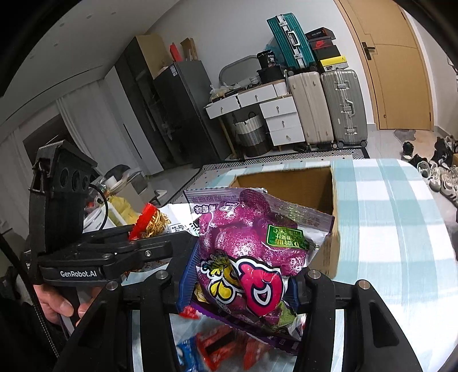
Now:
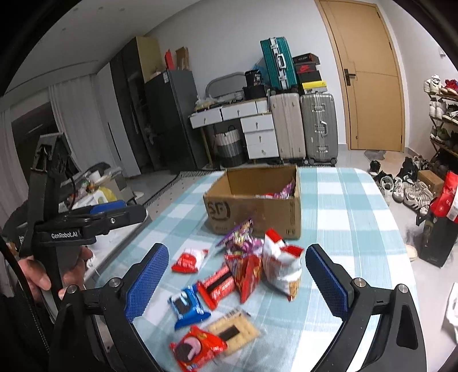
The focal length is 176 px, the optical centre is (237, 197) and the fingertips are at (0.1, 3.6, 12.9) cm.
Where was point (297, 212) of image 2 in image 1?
[333, 251]
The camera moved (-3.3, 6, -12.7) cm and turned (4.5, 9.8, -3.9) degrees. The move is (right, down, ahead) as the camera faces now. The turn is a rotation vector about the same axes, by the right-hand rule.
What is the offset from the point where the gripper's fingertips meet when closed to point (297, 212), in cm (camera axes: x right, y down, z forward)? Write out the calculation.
Match in image 1: (333, 251)
Lens distortion: too large to triangulate
Estimated depth: about 32.7 cm
Right of the camera: about 11.7 cm
Down from the camera: about 2.9 cm
Offset = (right, down, depth) - fingertips = (11.7, 2.9, 32.7) - (0.1, 3.6, 12.9) = (11.6, -0.7, 19.8) cm
Between the fingers? no
